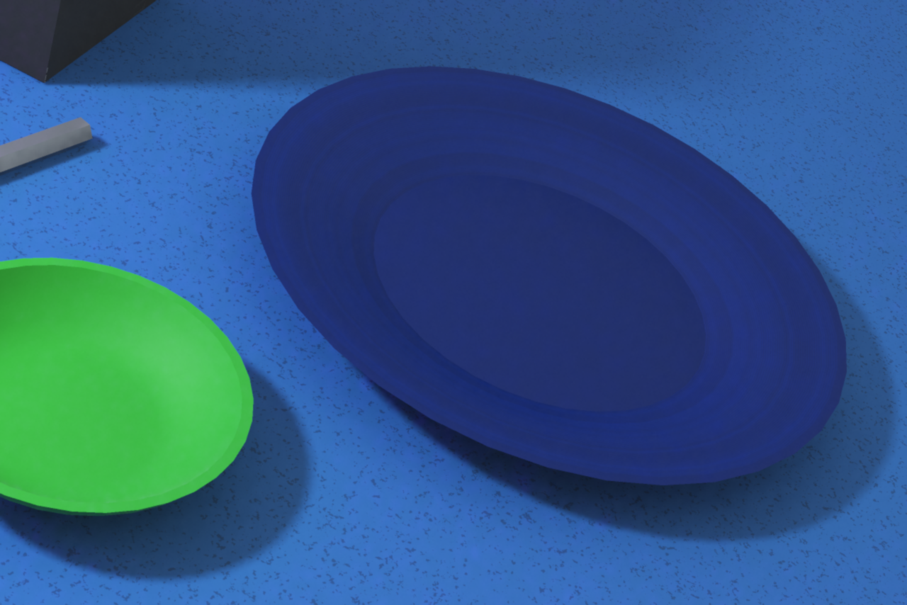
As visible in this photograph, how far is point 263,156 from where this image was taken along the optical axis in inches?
21.41

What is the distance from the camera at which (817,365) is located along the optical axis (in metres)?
0.554

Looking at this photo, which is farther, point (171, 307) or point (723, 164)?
point (723, 164)

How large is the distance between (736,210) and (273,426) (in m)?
0.205

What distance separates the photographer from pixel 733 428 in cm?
52.3

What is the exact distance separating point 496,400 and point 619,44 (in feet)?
0.804

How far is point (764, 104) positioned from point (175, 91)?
0.247m

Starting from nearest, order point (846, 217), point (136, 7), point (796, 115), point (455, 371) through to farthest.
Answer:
point (455, 371) < point (136, 7) < point (846, 217) < point (796, 115)

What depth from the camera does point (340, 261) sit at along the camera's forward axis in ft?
1.740

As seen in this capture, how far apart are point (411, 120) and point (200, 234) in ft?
0.314

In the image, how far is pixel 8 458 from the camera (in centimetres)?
44.0

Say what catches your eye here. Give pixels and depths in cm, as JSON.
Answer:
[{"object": "bowl", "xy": [111, 390], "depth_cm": 46.9}]

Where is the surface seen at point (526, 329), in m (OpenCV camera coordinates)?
(0.023, 0.008, 0.543)

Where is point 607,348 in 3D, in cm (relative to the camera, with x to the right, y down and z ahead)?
(4.8, 1.4, 54.9)

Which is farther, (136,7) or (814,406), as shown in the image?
(136,7)

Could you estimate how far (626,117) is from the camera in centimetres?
62.9

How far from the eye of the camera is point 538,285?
1.844ft

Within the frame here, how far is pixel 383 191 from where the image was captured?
22.49 inches
